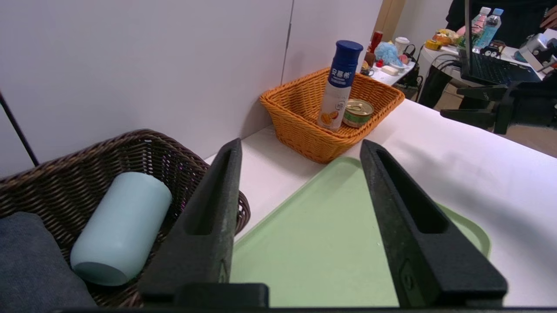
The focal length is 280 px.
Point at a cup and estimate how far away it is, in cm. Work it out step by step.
Pixel: (122, 226)
Edges: (93, 212), (151, 248)
Apparent span = sqrt((151 - 93)**2 + (248 - 212)**2) = 68 px
Real span ~ 7.0 cm
Depth = focal length * real span / apparent span = 280 * 7.0 / 68 = 28.8 cm
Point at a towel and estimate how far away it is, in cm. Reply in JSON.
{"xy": [30, 265], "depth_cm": 24.0}
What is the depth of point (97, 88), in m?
0.292
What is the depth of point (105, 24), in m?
0.267
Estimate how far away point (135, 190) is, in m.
0.307
